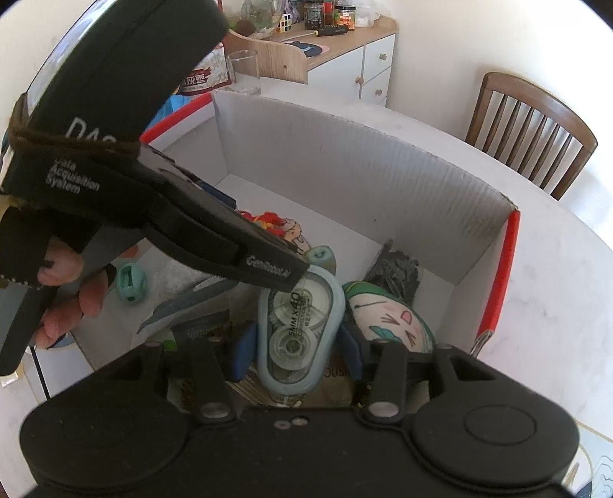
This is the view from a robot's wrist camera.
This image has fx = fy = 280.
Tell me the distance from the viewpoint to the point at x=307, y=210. It's roughly 0.281 m from the lens.
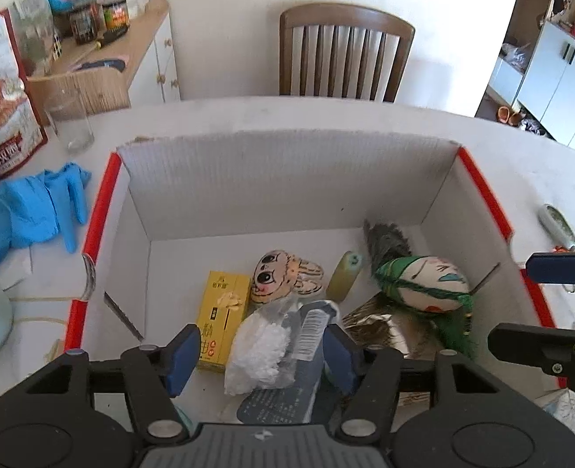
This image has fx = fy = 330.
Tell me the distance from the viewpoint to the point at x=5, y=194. It's roughly 0.255 m from the lens.
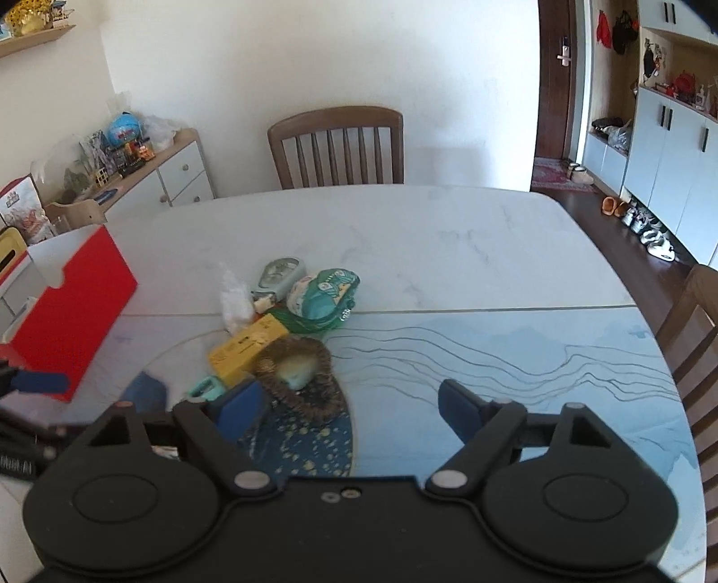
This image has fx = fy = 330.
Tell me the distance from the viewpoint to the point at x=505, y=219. It's roughly 0.424 m from the lens.
